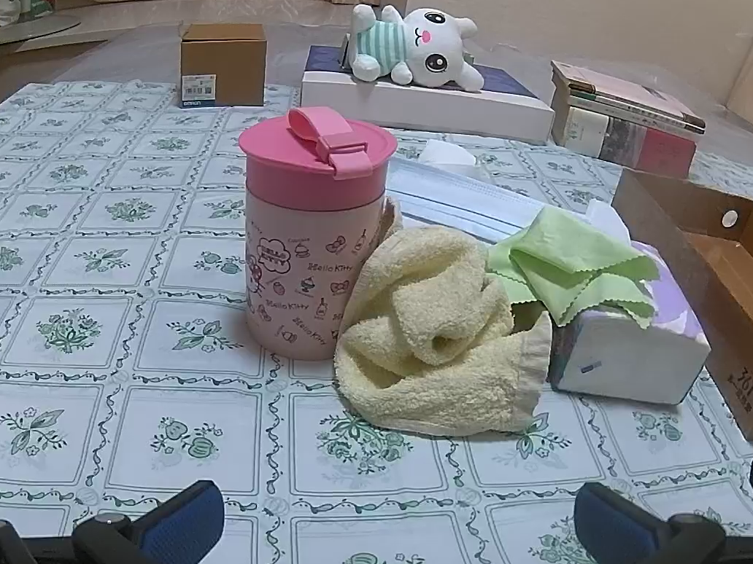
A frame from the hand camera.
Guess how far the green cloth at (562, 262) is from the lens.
33.6 cm.

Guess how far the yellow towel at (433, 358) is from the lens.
30.4 cm.

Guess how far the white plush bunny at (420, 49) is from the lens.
64.5 cm.

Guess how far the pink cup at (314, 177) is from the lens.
26.9 cm.

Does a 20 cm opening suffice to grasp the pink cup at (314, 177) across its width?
Yes.

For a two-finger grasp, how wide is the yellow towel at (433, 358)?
12.4 cm.

